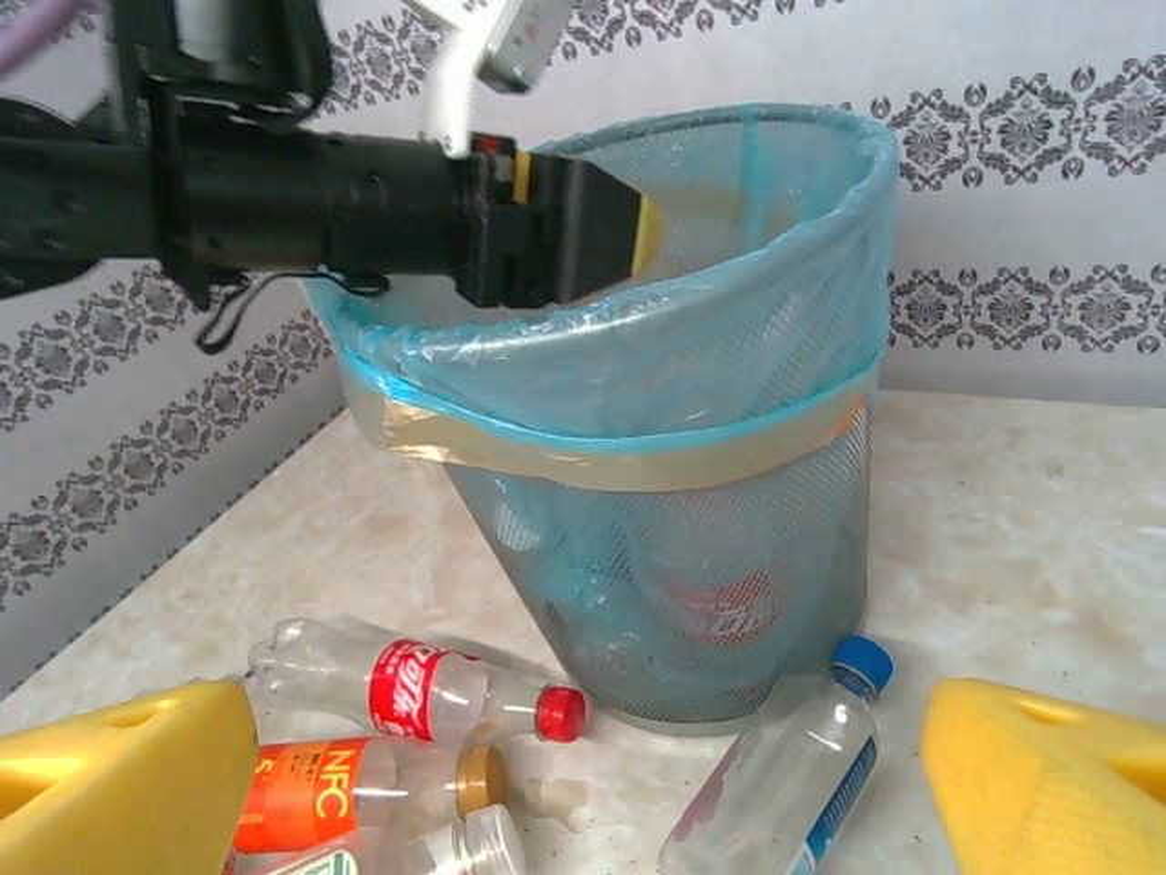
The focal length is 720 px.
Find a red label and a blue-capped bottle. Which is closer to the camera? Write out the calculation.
Red label: pixel (403, 673), depth ≈ 42.9 cm
Blue-capped bottle: pixel (771, 810), depth ≈ 34.2 cm
Compare the depths: 34.2 < 42.9
Closer to the camera: blue-capped bottle
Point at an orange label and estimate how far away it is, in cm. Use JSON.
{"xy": [301, 806], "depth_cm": 38.4}
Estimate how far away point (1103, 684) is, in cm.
37.6
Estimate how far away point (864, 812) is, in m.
0.36
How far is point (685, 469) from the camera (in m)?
0.28
